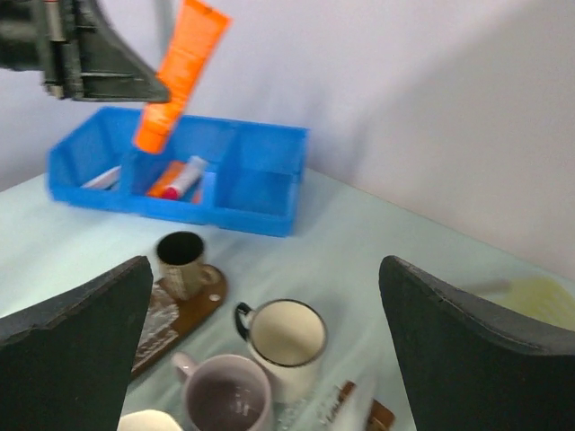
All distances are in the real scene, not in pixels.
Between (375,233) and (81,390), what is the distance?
66.2 cm

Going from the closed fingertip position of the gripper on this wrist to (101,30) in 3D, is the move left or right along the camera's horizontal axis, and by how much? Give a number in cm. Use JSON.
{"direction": "left", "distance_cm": 15.0}

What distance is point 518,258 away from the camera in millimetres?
695

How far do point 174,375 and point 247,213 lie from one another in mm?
288

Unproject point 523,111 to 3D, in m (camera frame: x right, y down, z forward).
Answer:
(0.365, -0.161, 0.617)

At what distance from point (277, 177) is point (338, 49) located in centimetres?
27.9

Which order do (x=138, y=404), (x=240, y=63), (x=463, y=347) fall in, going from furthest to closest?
(x=240, y=63) → (x=138, y=404) → (x=463, y=347)

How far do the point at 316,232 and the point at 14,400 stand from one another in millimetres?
656

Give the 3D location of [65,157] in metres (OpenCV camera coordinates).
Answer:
(-0.425, -0.111, 0.710)

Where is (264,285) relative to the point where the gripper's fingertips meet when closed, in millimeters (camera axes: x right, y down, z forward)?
(-28, 93, 458)

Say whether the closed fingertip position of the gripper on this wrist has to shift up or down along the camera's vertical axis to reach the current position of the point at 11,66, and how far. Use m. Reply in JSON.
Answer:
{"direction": "up", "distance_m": 0.147}

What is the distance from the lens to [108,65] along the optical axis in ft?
1.091

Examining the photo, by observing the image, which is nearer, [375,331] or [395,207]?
[375,331]

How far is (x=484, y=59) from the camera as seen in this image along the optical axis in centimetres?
61.2

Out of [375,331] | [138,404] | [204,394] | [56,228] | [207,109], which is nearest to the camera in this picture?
[204,394]

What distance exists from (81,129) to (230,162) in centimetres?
31.4

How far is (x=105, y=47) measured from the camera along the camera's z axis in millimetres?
325

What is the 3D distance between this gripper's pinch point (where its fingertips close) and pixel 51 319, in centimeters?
8.0

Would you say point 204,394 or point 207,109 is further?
point 207,109

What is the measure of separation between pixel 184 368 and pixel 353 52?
61.3cm

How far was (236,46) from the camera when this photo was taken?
0.876 metres

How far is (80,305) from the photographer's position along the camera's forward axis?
0.090m

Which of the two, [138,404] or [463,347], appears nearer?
[463,347]

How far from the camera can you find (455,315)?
9.2cm

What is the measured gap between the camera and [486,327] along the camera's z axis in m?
0.081

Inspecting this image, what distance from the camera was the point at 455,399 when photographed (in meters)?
0.092

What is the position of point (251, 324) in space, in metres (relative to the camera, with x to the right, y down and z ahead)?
(-0.042, 0.124, 0.436)
